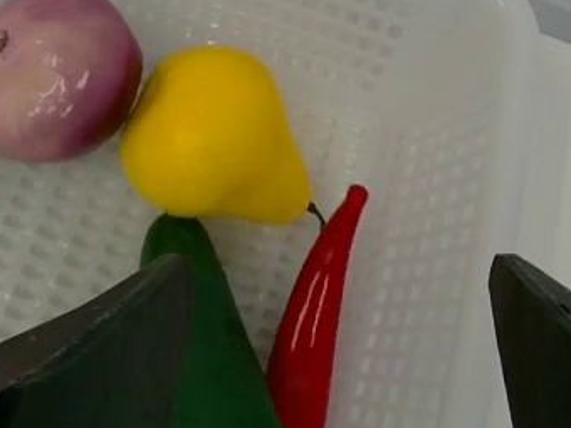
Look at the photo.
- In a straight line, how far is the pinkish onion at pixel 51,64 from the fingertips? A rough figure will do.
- Around 17 cm, I'd say.
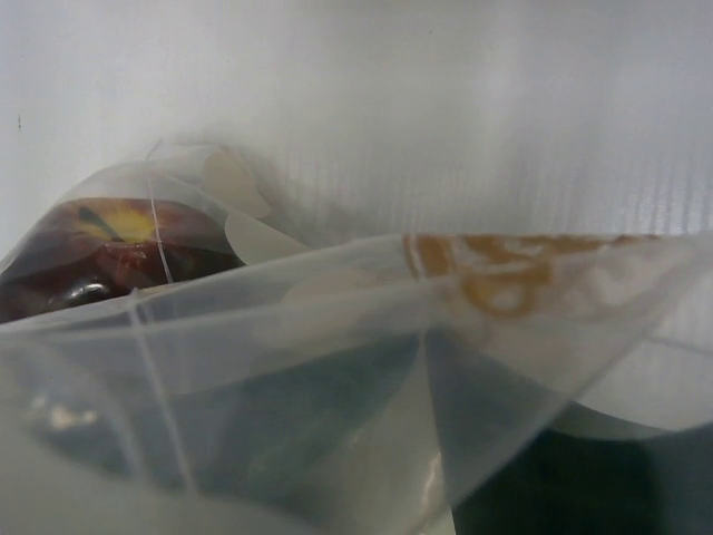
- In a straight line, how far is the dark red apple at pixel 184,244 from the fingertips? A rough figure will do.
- Around 6 cm, I'd say.
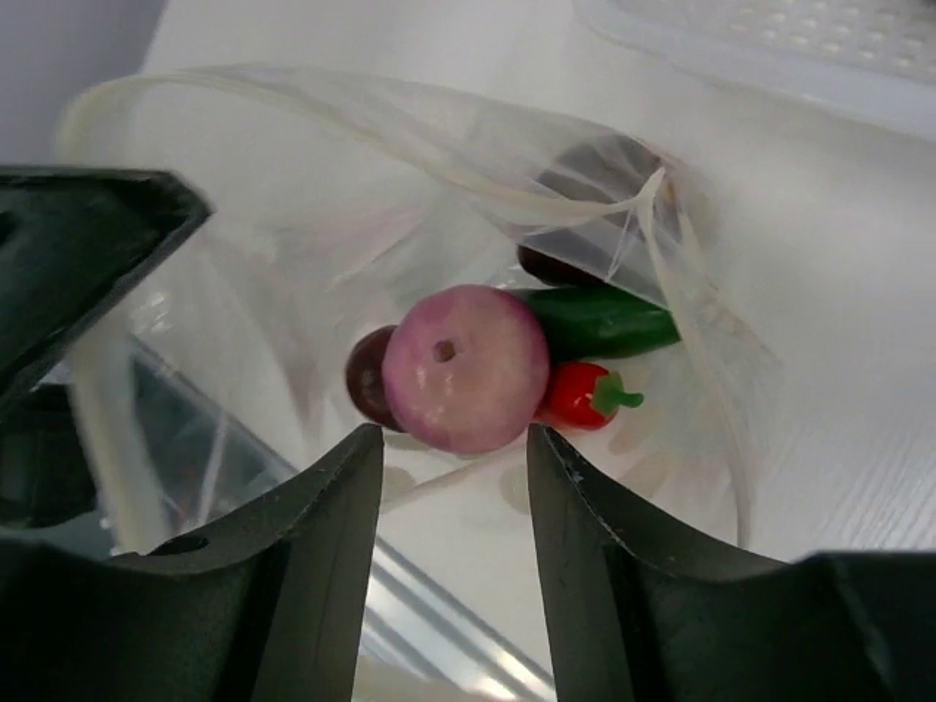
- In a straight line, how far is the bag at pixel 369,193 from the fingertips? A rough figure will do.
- Around 30 cm, I'd say.
